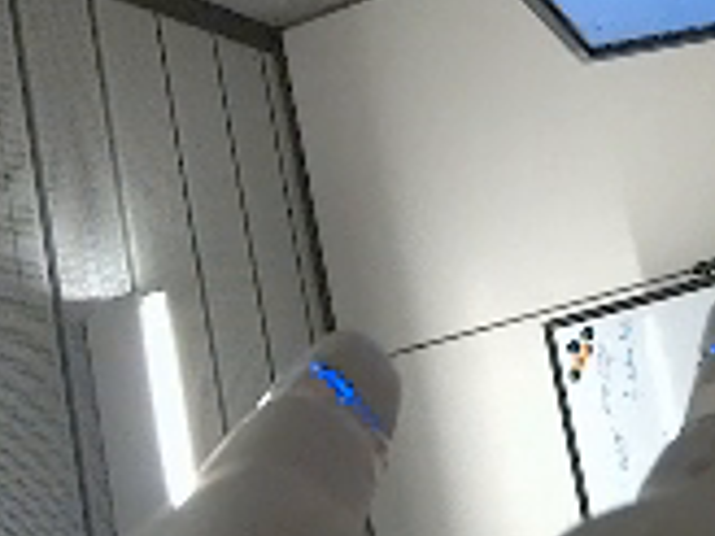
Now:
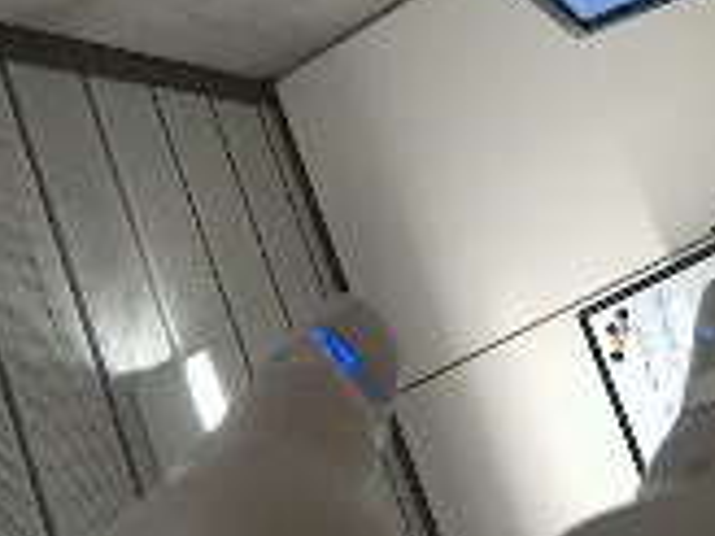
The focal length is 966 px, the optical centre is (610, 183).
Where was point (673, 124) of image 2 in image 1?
[671, 153]
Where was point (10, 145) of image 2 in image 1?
[3, 51]
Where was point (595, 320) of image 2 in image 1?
[559, 334]
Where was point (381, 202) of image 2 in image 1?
[368, 172]
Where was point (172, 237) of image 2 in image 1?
[152, 173]
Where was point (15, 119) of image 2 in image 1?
[12, 25]
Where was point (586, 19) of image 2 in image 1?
[594, 47]
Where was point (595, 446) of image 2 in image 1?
[541, 463]
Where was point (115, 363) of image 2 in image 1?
[71, 289]
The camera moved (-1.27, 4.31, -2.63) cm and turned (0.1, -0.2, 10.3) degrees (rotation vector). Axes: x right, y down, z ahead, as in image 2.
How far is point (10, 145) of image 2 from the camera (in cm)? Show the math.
Same point in image 1: (3, 51)
Lens distortion: small, but non-square pixels can throw off triangulation
Depth ≈ 177.8 cm
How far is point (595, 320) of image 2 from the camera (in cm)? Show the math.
Same point in image 1: (559, 334)
Lens distortion: small, but non-square pixels can throw off triangulation
Depth ≈ 214.5 cm
